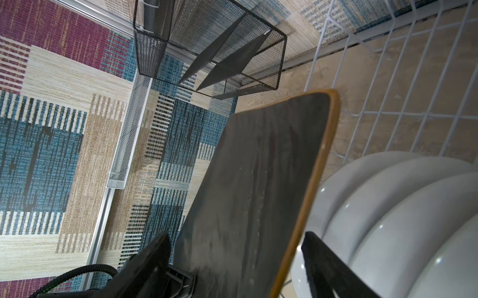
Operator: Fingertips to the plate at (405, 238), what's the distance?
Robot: About 10.6 cm.
